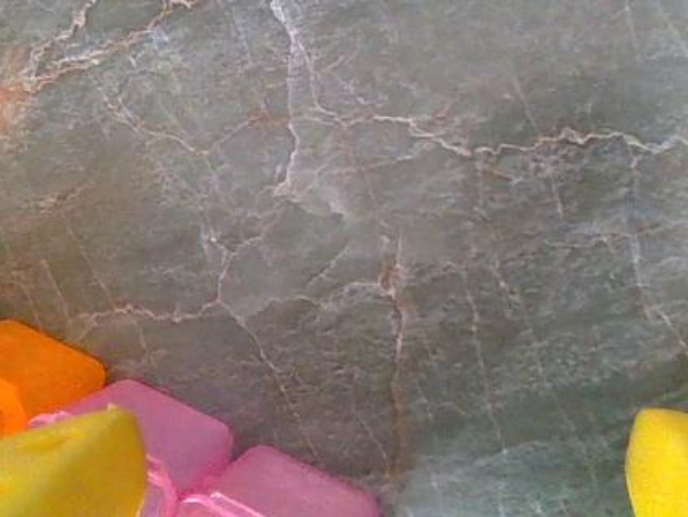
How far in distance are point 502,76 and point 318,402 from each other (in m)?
0.063

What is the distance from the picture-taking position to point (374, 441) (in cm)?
11.2

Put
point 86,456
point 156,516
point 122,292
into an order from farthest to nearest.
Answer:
point 122,292 > point 156,516 > point 86,456

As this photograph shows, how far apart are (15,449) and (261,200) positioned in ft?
0.169

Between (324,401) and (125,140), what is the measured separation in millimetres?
60

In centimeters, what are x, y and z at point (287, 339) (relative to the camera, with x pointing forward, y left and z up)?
(11.4, 1.0, -1.4)

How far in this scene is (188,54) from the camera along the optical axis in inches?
4.38

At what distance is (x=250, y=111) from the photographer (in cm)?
10.9

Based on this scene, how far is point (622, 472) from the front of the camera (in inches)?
3.89

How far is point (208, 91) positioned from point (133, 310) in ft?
0.144

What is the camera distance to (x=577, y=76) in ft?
0.298

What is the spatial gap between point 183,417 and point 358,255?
0.043m

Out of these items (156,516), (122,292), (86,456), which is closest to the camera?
(86,456)

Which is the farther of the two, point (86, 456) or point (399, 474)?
point (399, 474)

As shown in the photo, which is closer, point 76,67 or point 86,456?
point 86,456

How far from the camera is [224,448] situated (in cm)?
11.7

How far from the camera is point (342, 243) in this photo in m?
0.108

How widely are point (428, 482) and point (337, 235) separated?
4.4cm

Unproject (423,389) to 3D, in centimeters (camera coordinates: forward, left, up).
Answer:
(10.7, -1.3, -2.2)

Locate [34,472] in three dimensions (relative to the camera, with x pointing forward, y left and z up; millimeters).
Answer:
(75, 35, -24)

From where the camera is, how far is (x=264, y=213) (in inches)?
4.38

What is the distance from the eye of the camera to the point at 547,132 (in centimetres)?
9.4

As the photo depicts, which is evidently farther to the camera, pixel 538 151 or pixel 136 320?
pixel 136 320
